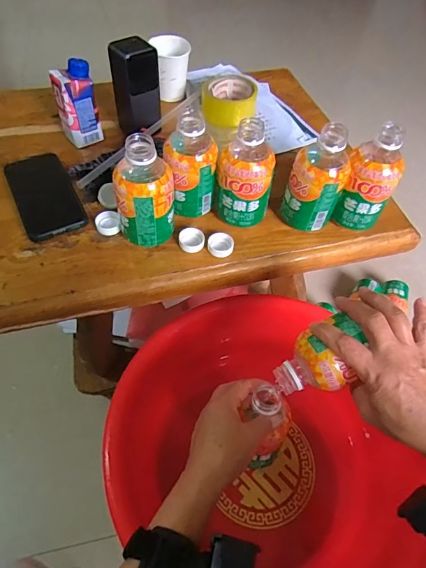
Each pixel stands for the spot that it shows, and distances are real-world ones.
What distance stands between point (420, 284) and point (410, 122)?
0.78 m

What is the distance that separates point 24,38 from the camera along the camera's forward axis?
73.78 inches

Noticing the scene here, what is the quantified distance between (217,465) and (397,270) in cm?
98.8

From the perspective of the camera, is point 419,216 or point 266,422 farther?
point 419,216

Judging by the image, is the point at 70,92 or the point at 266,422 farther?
the point at 70,92

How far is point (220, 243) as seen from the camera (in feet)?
1.61

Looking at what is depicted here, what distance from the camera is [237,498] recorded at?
512mm

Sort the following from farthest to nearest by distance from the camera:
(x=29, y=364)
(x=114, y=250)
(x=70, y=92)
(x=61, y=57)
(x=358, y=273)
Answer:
1. (x=61, y=57)
2. (x=358, y=273)
3. (x=29, y=364)
4. (x=70, y=92)
5. (x=114, y=250)

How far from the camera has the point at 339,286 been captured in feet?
3.54

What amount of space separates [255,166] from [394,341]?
0.24 m

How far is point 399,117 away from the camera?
5.061ft

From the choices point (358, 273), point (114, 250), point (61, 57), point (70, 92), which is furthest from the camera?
point (61, 57)

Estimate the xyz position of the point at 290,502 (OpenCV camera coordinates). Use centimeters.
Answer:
(10.3, 28.9, 51.5)

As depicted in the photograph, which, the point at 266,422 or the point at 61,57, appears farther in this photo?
the point at 61,57

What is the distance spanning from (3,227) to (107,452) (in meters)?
0.31

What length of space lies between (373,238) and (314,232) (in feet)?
0.27

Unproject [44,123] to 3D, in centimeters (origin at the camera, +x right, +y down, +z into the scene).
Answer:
(-27.7, -26.4, 63.8)

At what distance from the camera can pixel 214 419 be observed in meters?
0.38

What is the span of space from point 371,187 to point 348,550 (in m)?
0.43

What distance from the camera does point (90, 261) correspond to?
1.549ft

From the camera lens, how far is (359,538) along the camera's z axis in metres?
0.46

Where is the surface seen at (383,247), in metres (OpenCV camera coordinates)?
(0.236, -0.051, 0.539)

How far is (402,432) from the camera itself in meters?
0.34
